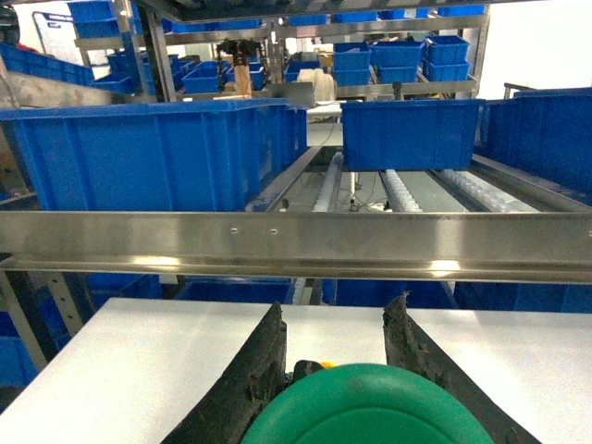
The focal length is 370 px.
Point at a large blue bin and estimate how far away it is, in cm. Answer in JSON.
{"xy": [432, 138], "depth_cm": 90.4}
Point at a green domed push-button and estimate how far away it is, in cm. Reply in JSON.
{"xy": [356, 402], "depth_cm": 6.5}
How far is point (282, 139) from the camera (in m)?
0.853
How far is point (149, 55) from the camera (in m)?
1.051
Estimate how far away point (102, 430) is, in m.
0.431
